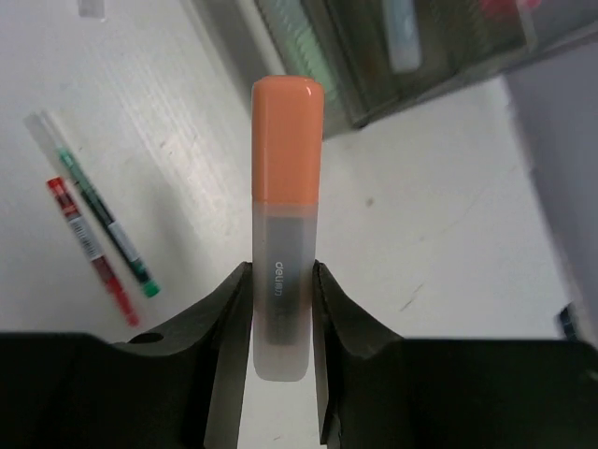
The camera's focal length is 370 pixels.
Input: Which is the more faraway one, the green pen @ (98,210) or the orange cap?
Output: the green pen
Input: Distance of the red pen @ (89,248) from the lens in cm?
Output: 24.7 cm
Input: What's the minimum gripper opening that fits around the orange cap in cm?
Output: 2.3 cm
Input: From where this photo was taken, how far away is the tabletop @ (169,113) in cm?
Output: 26.9 cm
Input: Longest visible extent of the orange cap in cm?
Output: 4.1 cm
